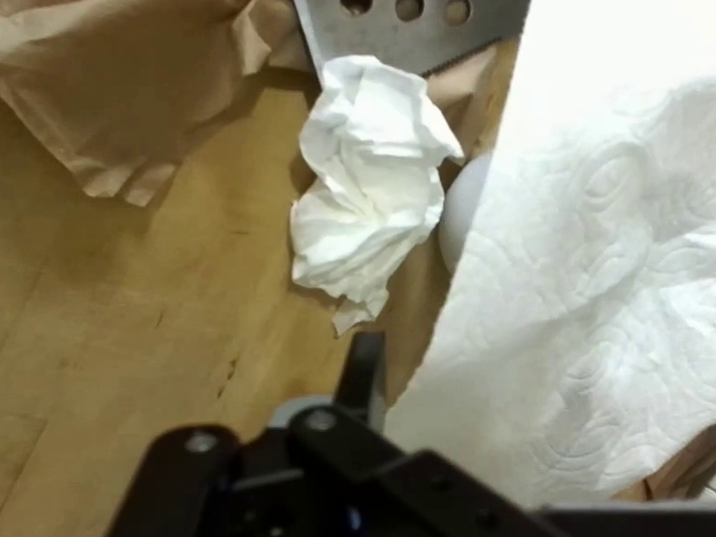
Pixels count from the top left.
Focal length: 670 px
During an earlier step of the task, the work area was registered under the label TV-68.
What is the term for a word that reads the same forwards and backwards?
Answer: A palindrome.
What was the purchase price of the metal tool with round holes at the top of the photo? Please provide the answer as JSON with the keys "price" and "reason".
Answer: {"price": null, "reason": "The price cannot be determined from the photo."}
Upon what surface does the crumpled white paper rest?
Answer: The crumpled white paper rests on a wooden surface.
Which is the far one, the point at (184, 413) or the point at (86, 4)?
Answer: the point at (184, 413)
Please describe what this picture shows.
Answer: The picture shows a wooden surface holding white and brown paper, a metal piece with round holes and a partly hidden white rounded object, with a dark gripper in the foreground.
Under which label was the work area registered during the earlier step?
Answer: The work area was registered under the label TV-68.
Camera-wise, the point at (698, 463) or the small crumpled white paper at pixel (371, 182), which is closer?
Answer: the small crumpled white paper at pixel (371, 182)
